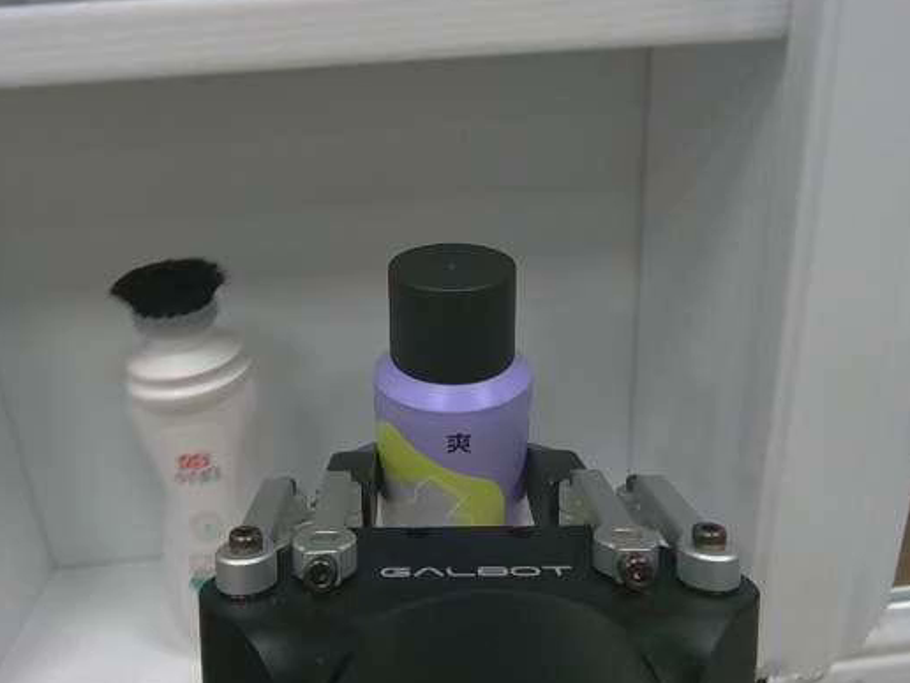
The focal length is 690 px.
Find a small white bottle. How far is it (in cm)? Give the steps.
Location: (189, 378)
Endpoints: (152, 456), (252, 434)
Size in the image = √((252 − 152)² + (456 − 434)²) = 102 px
True size ≈ 3.3 cm
Distance = focal length × true size / size in the image = 690 × 3.3 / 102 = 22.3 cm
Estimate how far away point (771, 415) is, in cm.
19.3
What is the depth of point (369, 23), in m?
0.166
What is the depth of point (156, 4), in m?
0.159
